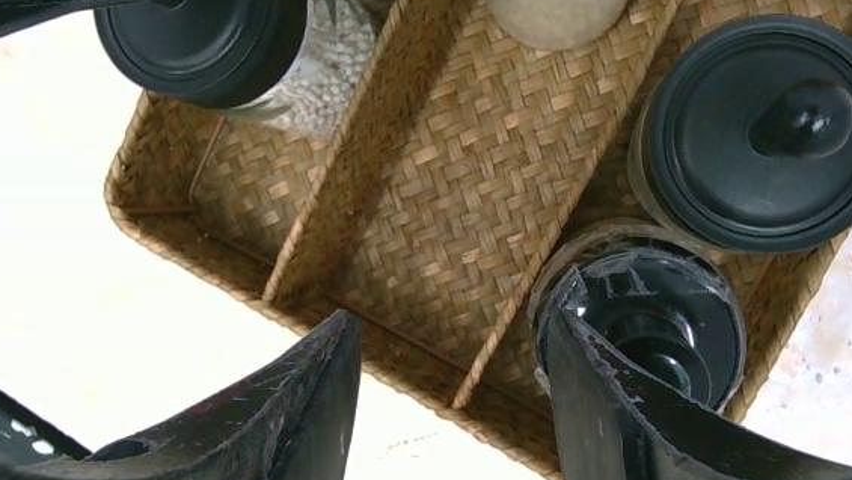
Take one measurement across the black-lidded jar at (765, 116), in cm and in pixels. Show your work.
Real span ≈ 6.0 cm
Endpoints: (753, 250), (774, 16)
Apparent span = √((774 − 753)² + (250 − 16)²) = 235 px
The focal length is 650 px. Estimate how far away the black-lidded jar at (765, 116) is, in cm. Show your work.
Distance = focal length × real span / apparent span = 650 × 6.0 / 235 = 16.6 cm
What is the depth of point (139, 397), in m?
0.334
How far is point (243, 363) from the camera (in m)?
0.322
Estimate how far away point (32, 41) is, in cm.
33.4
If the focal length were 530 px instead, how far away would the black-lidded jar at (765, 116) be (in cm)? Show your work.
Distance = focal length × real span / apparent span = 530 × 6.0 / 235 = 13.5 cm
